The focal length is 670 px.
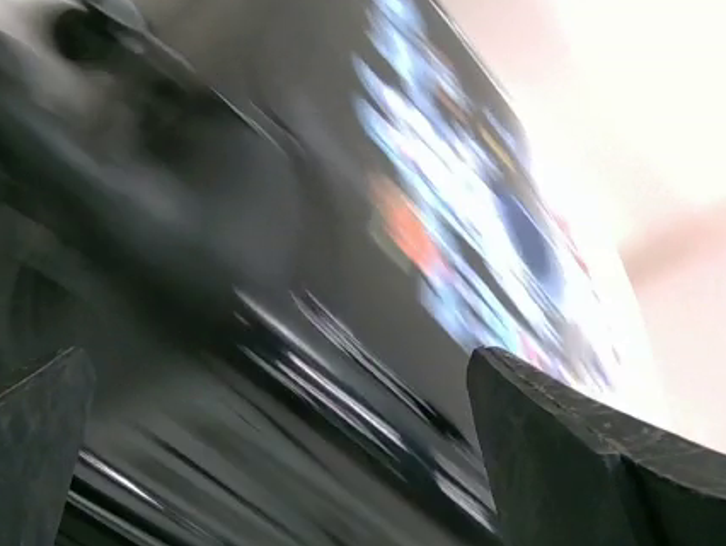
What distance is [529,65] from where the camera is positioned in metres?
0.681

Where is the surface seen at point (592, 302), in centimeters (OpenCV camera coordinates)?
(14.6, 1.9, 44.2)

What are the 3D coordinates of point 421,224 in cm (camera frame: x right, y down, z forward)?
(2.4, -2.0, 28.5)

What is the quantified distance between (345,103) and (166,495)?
0.167 m

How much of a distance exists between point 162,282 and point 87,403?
0.162 feet

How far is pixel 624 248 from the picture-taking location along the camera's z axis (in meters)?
0.924

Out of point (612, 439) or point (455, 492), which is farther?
point (455, 492)

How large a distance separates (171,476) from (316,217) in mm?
96

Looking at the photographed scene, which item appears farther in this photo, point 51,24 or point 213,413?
point 51,24

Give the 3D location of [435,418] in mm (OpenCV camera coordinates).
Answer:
(24, 49, 228)

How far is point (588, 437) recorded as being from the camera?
0.093m

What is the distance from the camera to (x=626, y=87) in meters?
0.714

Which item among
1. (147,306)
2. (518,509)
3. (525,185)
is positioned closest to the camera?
(518,509)

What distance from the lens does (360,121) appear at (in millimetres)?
279

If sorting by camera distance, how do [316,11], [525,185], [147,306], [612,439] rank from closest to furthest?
[612,439] → [147,306] → [316,11] → [525,185]

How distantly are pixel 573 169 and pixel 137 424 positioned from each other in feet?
2.304

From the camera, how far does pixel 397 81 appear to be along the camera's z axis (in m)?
0.328

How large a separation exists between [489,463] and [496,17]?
57.9 cm

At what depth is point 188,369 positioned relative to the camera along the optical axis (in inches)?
7.39

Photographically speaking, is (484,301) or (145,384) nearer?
(145,384)

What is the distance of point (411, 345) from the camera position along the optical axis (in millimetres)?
238

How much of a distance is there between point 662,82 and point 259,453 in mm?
661

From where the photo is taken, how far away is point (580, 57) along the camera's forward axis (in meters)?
0.678
